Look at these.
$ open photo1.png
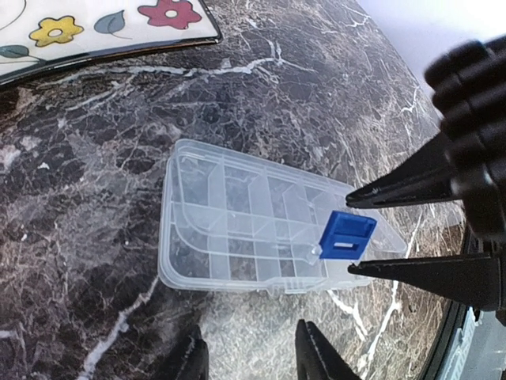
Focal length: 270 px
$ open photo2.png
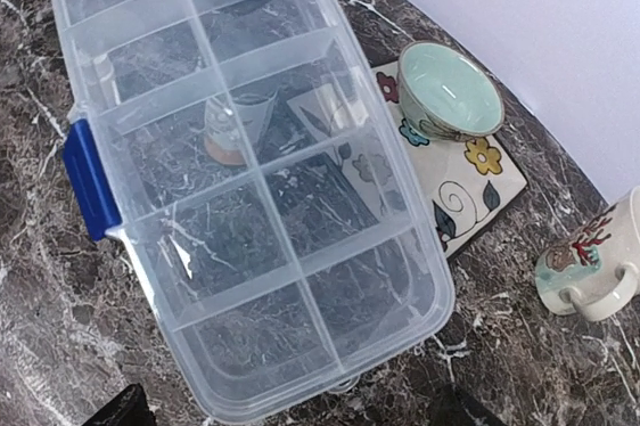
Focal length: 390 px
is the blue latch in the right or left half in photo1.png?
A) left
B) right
B
